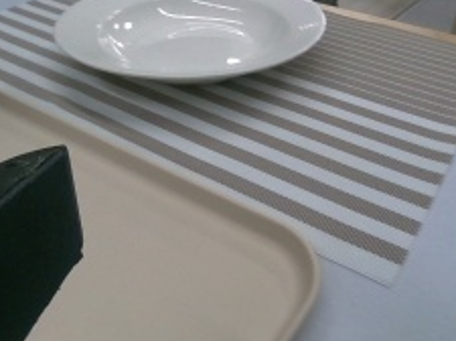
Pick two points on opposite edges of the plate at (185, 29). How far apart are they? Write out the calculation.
Real size: about 20.5 cm
Opposite edges: (55, 28), (323, 28)
Size in pixels = 323 - 55 = 268 px
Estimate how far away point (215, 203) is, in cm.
22.8
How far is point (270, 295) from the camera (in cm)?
19.4
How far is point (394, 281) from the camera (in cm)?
20.6
